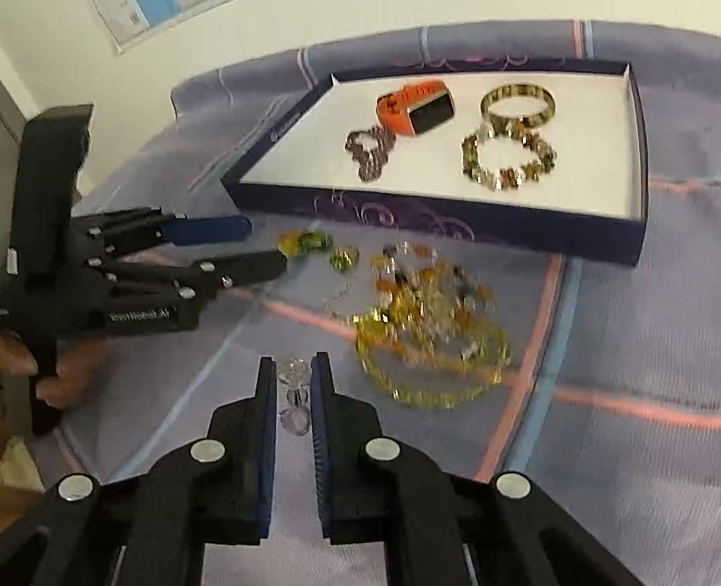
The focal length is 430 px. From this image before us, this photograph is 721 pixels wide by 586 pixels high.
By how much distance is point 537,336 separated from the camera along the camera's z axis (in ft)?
0.602

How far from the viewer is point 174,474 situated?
63 millimetres

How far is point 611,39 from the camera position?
283mm

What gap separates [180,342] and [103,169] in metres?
1.193

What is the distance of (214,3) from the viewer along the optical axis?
473 mm

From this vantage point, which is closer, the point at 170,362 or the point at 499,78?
the point at 170,362

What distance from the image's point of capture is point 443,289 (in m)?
0.216

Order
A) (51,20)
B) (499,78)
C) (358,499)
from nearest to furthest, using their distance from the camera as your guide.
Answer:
(358,499) → (499,78) → (51,20)

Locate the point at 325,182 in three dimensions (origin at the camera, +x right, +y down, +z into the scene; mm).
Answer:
(-26, -85, 317)

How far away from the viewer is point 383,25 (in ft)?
1.347

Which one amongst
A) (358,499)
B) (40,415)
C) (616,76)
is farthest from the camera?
(616,76)

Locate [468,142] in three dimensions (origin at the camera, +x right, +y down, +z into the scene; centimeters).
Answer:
(7.8, -10.2, 27.7)

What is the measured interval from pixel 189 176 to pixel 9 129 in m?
1.212

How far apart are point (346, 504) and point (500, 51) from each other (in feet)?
1.356

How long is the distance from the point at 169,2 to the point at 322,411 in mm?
686

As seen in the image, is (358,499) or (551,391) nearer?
(358,499)

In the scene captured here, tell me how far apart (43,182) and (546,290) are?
238 mm

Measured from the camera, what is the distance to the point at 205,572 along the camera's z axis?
0.148m

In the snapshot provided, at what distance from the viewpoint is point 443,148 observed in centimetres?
29.7

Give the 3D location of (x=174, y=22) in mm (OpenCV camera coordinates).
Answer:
(-284, -436, 531)

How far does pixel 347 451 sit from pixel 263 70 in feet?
1.837

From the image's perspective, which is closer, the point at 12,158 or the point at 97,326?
the point at 97,326

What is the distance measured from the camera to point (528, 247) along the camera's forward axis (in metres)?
0.215
